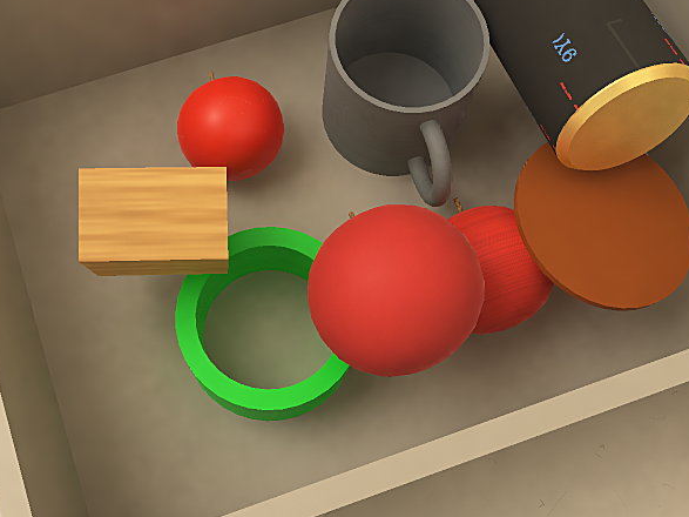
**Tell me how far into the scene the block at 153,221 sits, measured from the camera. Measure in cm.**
40.6 cm.

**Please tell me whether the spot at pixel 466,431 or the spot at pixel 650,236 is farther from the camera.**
The spot at pixel 650,236.

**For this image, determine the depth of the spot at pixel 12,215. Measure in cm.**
52.1 cm.

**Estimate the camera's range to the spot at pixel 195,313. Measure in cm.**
46.4 cm.

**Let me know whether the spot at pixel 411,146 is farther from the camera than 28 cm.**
Yes.

